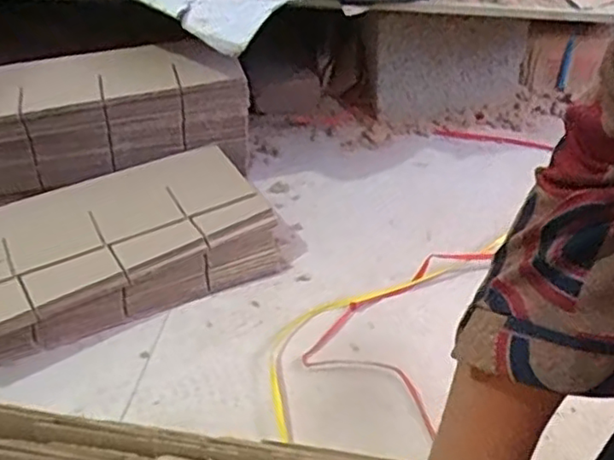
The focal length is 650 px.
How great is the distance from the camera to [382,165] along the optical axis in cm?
93.3

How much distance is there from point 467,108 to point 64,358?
662 mm

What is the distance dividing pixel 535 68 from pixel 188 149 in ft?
1.806

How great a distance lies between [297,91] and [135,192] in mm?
352

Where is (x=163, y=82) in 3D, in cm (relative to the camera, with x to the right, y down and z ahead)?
(-17.8, -18.6, 83.0)

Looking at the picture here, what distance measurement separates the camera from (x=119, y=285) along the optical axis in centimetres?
69.6

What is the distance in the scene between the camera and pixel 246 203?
76.6 centimetres

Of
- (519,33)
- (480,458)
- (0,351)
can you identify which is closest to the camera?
(480,458)

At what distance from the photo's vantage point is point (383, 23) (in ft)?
3.003

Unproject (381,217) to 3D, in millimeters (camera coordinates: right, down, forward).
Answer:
(98, -17, 840)

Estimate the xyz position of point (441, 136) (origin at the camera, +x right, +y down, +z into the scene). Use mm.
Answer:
(209, -144, 978)

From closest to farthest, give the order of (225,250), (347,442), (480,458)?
(480,458)
(347,442)
(225,250)

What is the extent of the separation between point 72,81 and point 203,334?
405mm

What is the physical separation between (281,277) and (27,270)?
0.868 ft

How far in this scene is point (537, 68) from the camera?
0.991m

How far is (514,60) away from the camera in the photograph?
965 mm

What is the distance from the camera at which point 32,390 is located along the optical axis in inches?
25.56

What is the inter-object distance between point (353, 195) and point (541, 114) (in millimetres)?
352

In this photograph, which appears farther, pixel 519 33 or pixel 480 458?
pixel 519 33

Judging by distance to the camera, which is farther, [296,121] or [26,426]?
[296,121]

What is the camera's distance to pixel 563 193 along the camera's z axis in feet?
1.019

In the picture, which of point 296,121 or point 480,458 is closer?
point 480,458

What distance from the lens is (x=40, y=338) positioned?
684 mm
